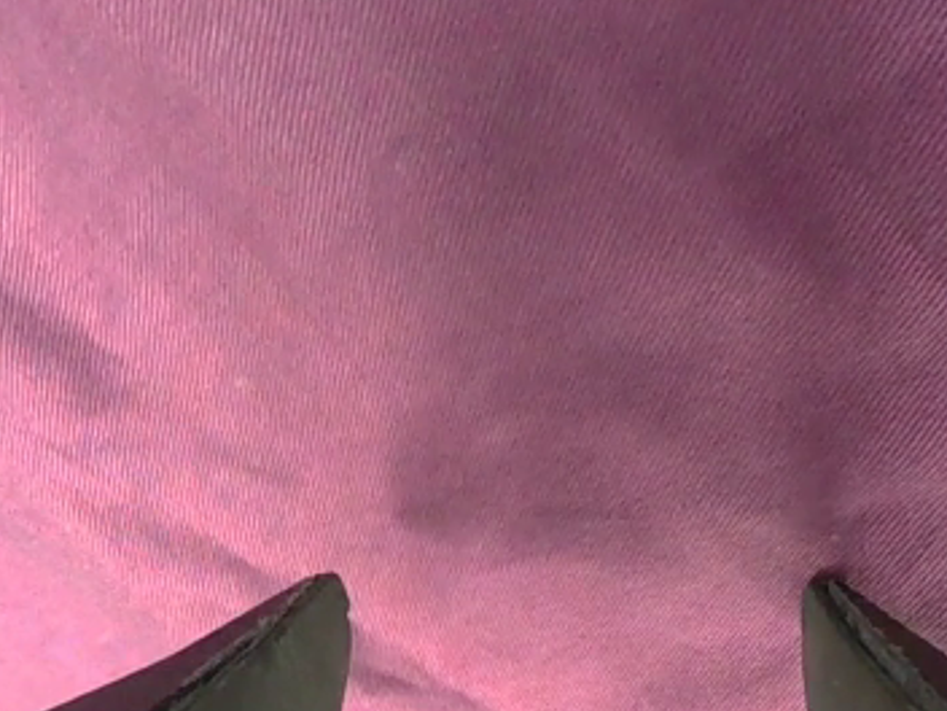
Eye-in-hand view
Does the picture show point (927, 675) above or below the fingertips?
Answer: below
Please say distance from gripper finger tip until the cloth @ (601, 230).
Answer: about 56 mm
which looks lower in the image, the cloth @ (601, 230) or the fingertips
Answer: the fingertips
